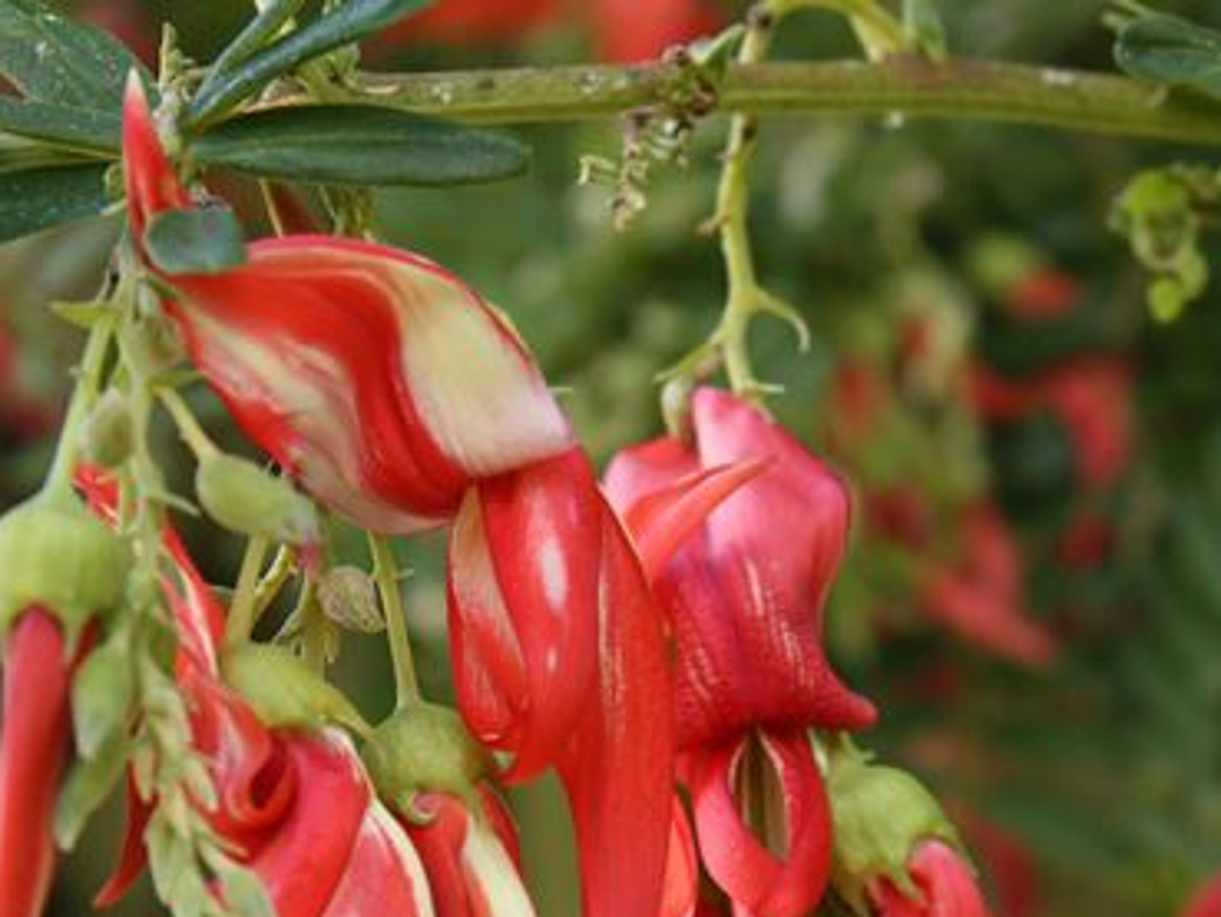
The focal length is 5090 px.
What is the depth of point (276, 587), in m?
0.332
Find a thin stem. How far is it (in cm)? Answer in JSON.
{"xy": [590, 97], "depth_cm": 35.5}
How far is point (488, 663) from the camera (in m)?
0.323
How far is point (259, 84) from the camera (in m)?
0.330
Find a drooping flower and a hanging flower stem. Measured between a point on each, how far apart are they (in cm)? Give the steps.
Drooping flower: pixel (511, 508), depth ≈ 32.3 cm
Hanging flower stem: pixel (395, 620), depth ≈ 32.5 cm
Offset across the image ≈ 1.0 cm
Depth offset = 32.5 - 32.3 = 0.2 cm
Straight-line distance = sqrt(offset across the image^2 + depth offset^2) = sqrt(1.0^2 + 0.2^2) = 1.0 cm
